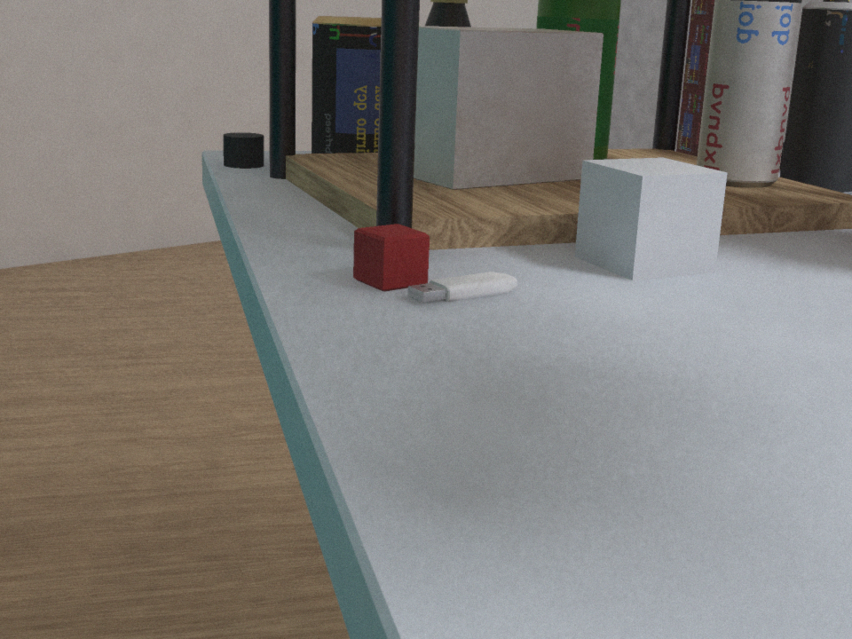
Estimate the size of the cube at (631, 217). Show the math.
Real size ~ 6.9 cm
Edge pixels: (579, 213), (719, 224)
Size in the image = sqrt((719 - 579)**2 + (224 - 213)**2) = 140 px
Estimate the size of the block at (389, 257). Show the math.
Real size ~ 3.4 cm
Edge pixels: (353, 257), (428, 257)
Size in the image = 428 - 353 = 75 px
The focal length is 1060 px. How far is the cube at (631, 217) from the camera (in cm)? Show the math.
Depth = focal length * real size / size in the image = 1060 * 6.9 / 140 = 52.2 cm
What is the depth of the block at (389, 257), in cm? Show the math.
Depth = focal length * real size / size in the image = 1060 * 3.4 / 75 = 48.1 cm
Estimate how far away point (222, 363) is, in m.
2.285
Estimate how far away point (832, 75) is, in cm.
73.0
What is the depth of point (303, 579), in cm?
145.2
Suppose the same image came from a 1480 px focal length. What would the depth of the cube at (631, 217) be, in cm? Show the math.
Depth = focal length * real size / size in the image = 1480 * 6.9 / 140 = 72.9 cm
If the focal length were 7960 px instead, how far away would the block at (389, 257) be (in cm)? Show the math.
Depth = focal length * real size / size in the image = 7960 * 3.4 / 75 = 360.9 cm
